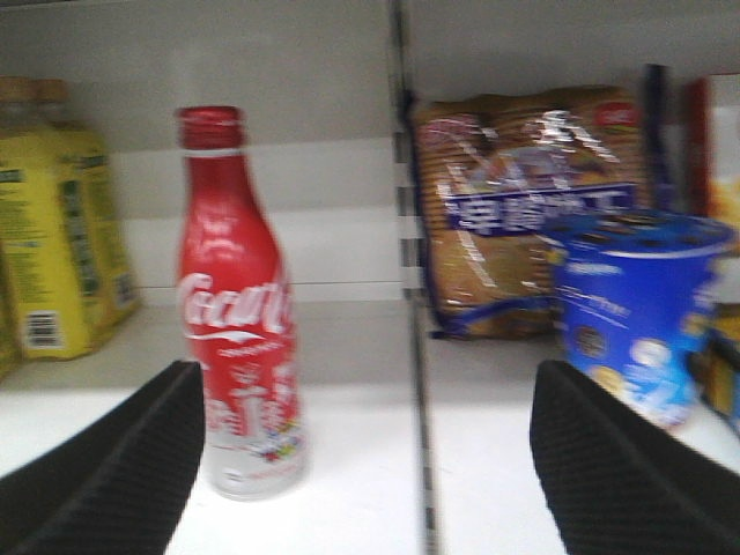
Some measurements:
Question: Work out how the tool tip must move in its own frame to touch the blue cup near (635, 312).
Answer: The hand-frame displacement from the fingertips to the blue cup near (635, 312) is 135 mm right, 58 mm down and 158 mm forward.

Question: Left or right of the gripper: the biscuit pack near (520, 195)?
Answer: Right, as far as I can tell.

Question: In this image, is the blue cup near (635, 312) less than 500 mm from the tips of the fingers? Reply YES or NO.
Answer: YES.

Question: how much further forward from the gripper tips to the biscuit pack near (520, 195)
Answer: 309 mm in the pointing direction.

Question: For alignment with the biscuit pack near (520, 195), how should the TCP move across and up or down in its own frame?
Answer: The gripper should go 114 mm right and 37 mm down.

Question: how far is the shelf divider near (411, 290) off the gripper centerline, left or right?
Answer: Estimate: 43 mm right.

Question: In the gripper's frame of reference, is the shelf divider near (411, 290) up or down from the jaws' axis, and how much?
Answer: You'd move 154 mm down.

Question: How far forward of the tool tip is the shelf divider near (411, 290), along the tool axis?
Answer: 399 mm ahead.

